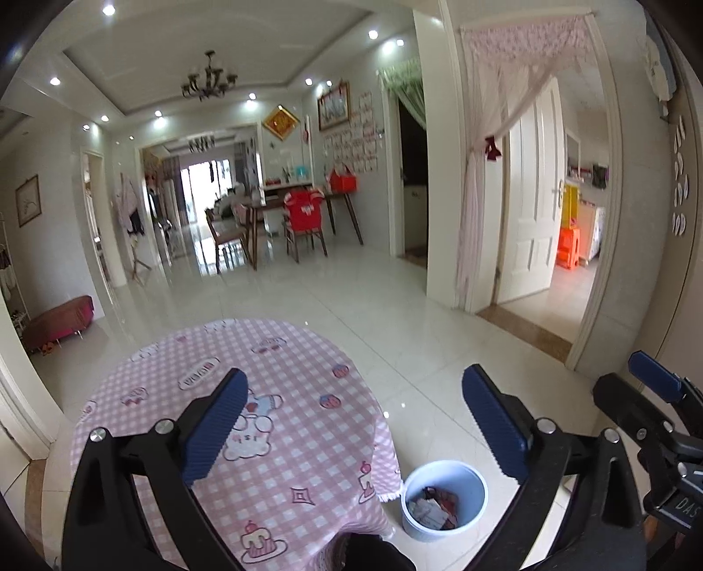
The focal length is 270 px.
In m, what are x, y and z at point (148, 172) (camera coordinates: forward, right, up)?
(3.365, -3.584, 2.111)

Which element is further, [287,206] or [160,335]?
[287,206]

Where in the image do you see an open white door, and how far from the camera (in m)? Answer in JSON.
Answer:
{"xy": [532, 211], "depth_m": 1.637}

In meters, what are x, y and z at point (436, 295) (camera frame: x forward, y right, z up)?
(1.976, 0.631, -0.016)

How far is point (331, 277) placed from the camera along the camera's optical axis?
2.556 meters

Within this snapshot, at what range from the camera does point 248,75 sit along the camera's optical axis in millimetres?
2628

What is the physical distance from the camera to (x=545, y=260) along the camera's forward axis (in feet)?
6.225

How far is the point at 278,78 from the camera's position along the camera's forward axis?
2.961 metres

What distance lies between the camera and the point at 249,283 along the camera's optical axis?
8.449ft

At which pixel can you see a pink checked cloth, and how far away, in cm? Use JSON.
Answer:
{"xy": [273, 395], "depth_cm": 37.3}

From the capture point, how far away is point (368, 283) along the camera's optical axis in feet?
7.813

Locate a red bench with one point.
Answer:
(57,320)

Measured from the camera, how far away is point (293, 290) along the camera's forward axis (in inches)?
92.91

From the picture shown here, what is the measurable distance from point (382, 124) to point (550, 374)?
8.772ft

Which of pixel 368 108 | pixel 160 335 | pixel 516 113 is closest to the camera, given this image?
pixel 516 113

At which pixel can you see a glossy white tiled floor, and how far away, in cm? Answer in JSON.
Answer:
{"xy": [396, 316], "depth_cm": 185.7}

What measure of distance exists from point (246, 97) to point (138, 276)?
332.7 cm

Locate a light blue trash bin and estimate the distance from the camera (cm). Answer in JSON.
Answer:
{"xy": [444, 499], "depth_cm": 65.3}

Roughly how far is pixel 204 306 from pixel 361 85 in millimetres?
2923

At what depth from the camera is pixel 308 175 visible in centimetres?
426.3

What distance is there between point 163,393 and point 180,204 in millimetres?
5354

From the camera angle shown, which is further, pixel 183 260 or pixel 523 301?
pixel 183 260
